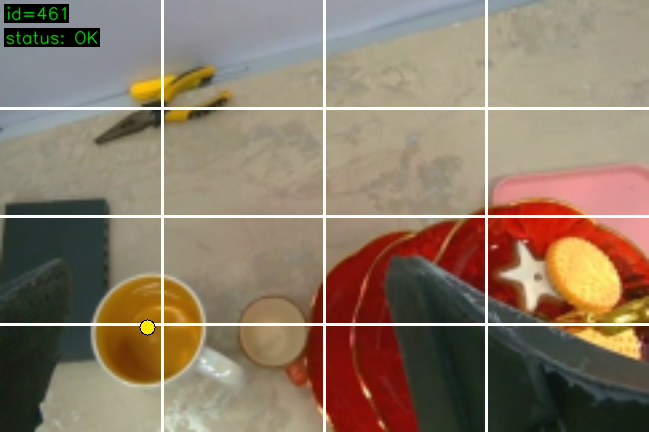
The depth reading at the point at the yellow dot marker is 48.8 cm.
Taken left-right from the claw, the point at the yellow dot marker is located 9.9 cm left.
